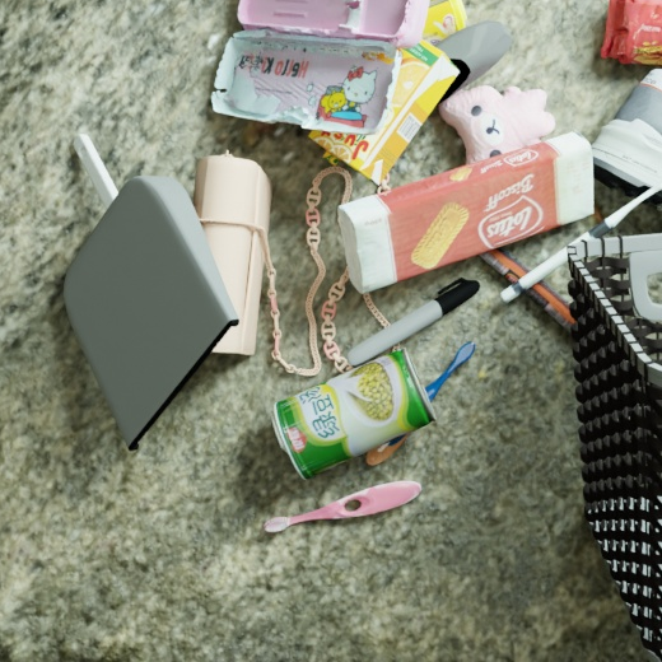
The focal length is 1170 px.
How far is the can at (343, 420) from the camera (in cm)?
95.5
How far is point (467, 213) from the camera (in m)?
0.95
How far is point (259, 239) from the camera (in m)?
0.89
